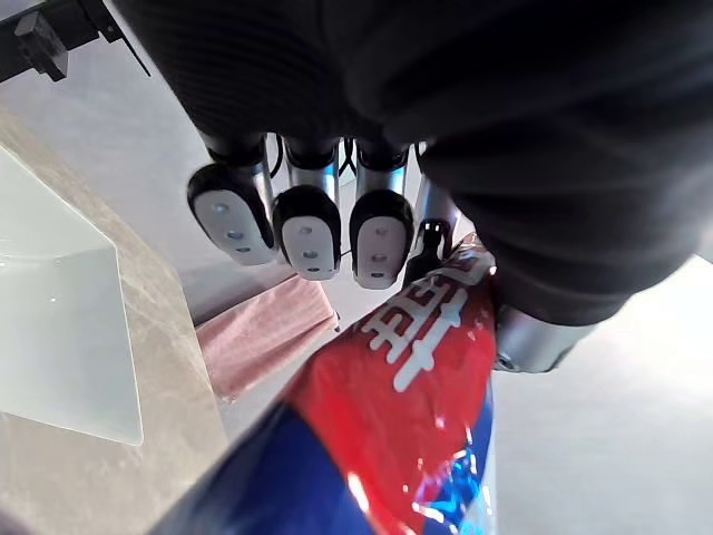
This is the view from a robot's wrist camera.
(1) What is the range offset of the surface at (308,294) behind the spot at (412,390)? Answer in a sentence.
Solution: It's 75.3 cm deeper.
(2) Let me know the depth of the surface at (253,314). Answer in a sentence.
Solution: The depth is 78.6 cm.
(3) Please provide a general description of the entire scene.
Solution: A robotic hand with dark coverings and metallic fingers is holding a shiny red and blue package with white lettering. A folded pink cloth lies on a pale surface behind it. To the left, there is a white, smooth-sided object on a beige-grey surface.
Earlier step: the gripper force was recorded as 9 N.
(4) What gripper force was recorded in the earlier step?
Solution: The gripper force recorded in the earlier step was 9 N.
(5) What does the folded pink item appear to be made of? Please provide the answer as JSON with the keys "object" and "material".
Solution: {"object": "folded pink item", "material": "fabric"}
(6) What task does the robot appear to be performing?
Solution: Grasping and holding a packaged item.
